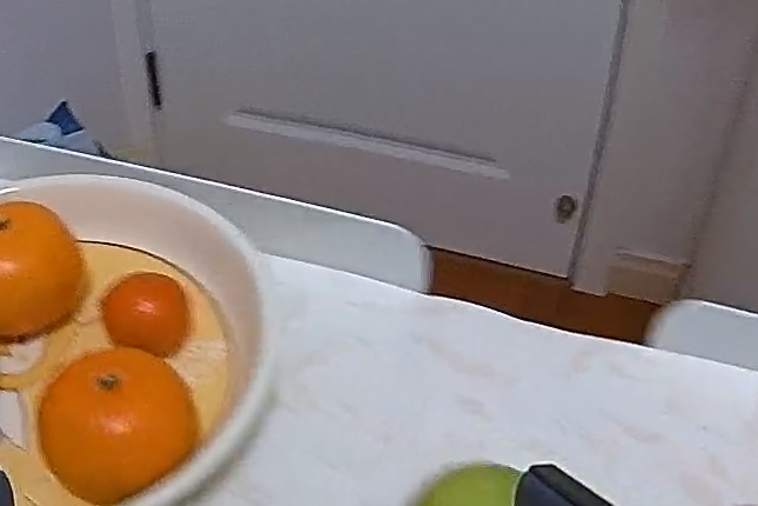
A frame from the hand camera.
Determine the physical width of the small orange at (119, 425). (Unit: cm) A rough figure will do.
6 centimetres
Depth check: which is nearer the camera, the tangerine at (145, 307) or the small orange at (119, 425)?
The small orange
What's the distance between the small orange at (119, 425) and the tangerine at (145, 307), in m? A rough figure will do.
0.07 metres
